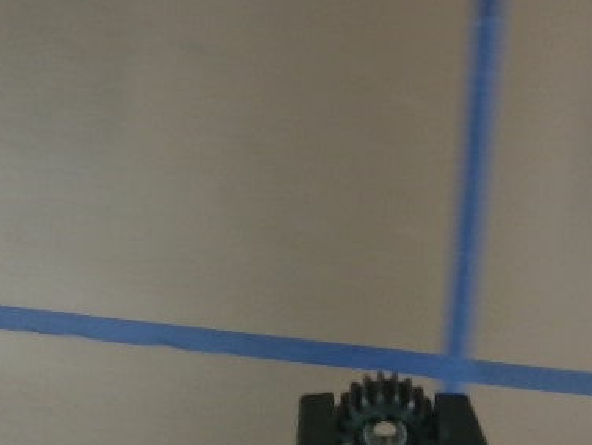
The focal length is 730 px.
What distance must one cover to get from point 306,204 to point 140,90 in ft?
0.252

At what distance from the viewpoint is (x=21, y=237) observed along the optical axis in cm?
29.4

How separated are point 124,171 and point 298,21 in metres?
0.089

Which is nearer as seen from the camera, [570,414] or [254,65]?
[254,65]

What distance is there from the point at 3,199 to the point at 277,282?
0.112 meters

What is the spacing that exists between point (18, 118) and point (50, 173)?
24 mm

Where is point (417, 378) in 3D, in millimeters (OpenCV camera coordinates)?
(49, 63, 296)

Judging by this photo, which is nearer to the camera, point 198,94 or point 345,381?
point 198,94

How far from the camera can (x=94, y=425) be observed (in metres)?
0.310

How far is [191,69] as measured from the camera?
27.4cm

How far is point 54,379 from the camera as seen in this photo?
12.07 inches

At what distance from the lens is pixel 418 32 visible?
0.265 meters

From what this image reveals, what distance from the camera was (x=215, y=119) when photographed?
0.278 meters

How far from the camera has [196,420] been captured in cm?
30.7

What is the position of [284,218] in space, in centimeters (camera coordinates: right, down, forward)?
(-0.5, -0.2, 28.5)

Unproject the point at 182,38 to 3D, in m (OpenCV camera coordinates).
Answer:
(-0.043, -0.069, 0.272)

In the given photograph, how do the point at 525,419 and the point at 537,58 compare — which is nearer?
the point at 537,58

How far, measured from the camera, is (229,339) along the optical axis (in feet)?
0.977

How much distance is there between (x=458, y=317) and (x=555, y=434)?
0.211 feet

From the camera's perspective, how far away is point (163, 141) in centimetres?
28.1

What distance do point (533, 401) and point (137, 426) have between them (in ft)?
0.532
